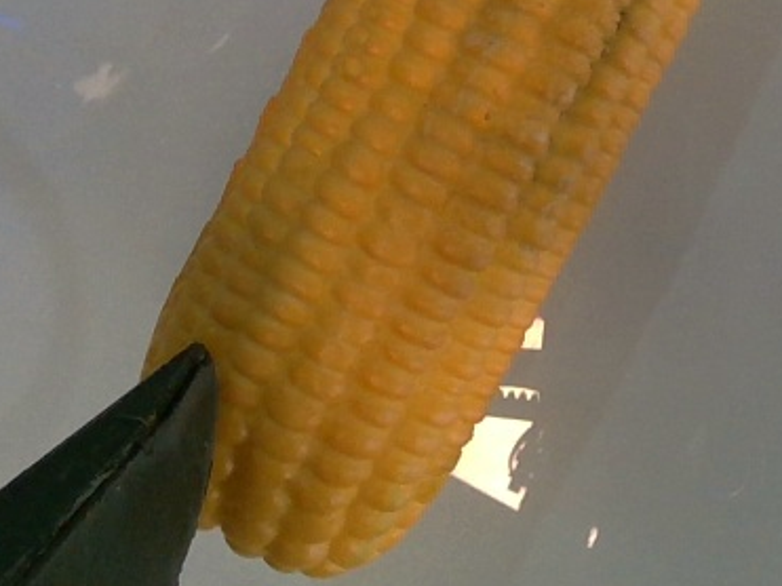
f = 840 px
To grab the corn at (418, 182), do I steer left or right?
I'd say left.
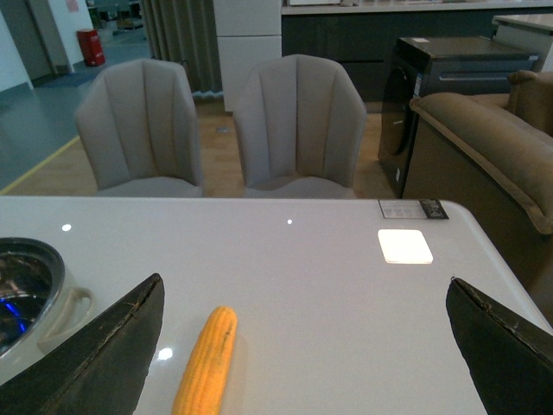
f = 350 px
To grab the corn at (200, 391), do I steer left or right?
I'd say left.
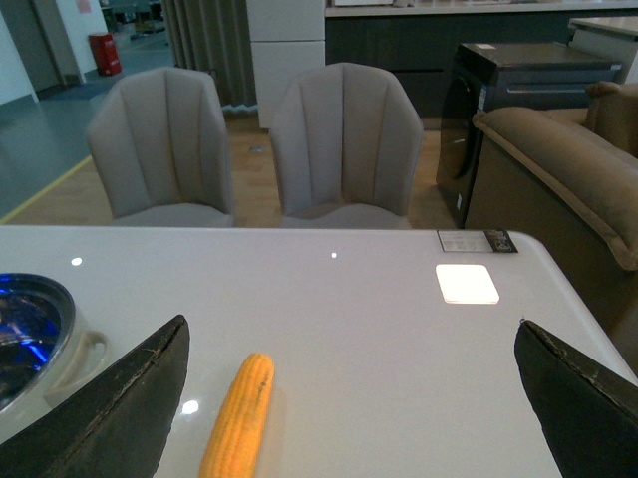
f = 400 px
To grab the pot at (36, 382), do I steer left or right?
I'd say left.
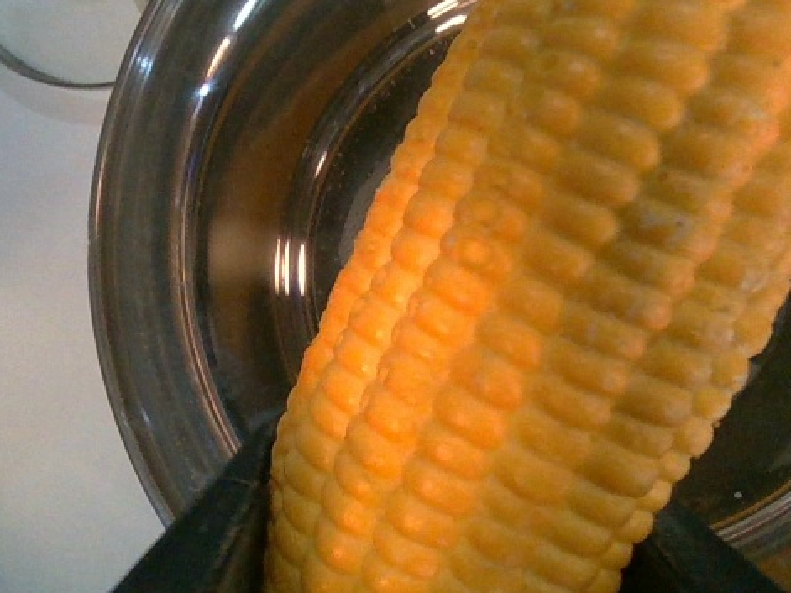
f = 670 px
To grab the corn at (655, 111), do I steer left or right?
I'd say right.
